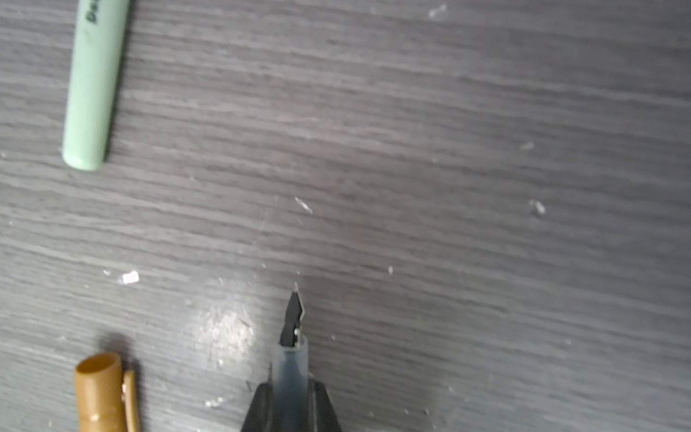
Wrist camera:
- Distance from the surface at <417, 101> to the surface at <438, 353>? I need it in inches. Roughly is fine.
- 3 inches
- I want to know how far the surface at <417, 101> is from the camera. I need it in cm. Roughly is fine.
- 9 centimeters
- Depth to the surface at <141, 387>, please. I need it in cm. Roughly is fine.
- 9 centimeters
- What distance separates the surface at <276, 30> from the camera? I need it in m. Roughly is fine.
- 0.08 meters
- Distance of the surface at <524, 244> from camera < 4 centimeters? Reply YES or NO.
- NO
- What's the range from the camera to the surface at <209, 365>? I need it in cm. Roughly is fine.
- 9 centimeters
